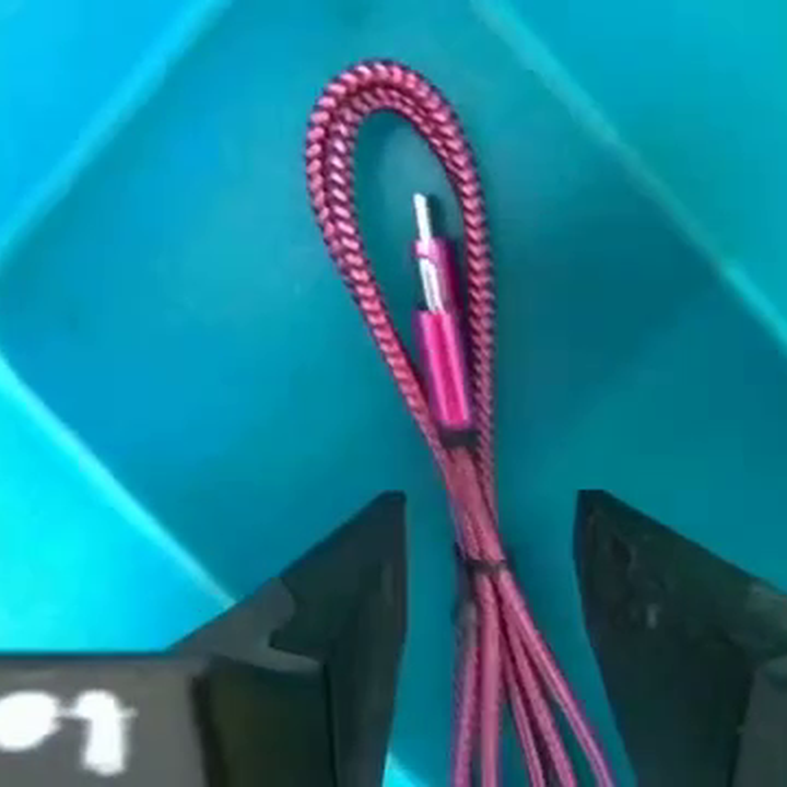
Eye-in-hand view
how much do i slide the jaws over and up or down so they're lined up on the blue bin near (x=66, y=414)
In centimetres, please. Digits only. Count right and up as positive. -> (-8.4, 0.4)
How far must the jaws travel forward to reach the level of the blue bin? In centimetres, please. Digits only. -> 3.6
